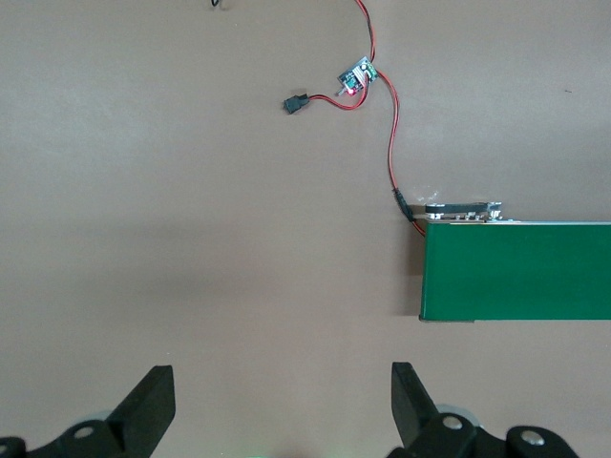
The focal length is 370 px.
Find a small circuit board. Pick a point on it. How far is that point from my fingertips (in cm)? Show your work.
Where the fingertips would meet: pixel (285, 372), depth ≈ 16.4 cm
Small circuit board: pixel (353, 80), depth ≈ 55.1 cm
Forward = object depth - fingertip depth = 55.1 - 16.4 = 38.7 cm
Right of the fingertips ≈ 7.8 cm
Down from the fingertips ≈ -29.0 cm
Total distance = √(forward² + right² + down²) = √(38.7² + 7.8² + (-29.0)²) = 49.0 cm
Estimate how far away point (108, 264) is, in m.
0.614
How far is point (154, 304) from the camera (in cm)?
62.7
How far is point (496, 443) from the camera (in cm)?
10.3
